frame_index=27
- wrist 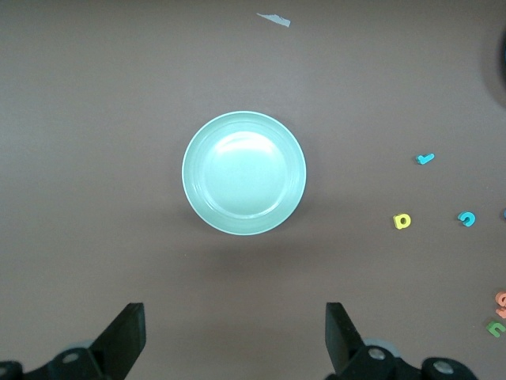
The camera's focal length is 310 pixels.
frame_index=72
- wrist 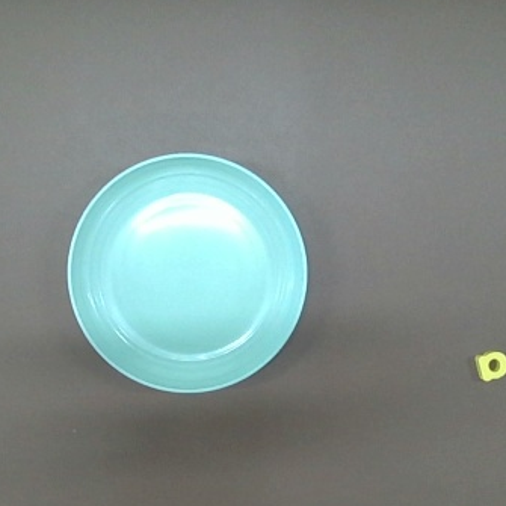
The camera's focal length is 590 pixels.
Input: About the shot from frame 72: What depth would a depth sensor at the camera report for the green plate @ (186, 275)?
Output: 50.1 centimeters
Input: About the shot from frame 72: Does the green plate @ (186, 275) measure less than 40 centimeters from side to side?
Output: yes
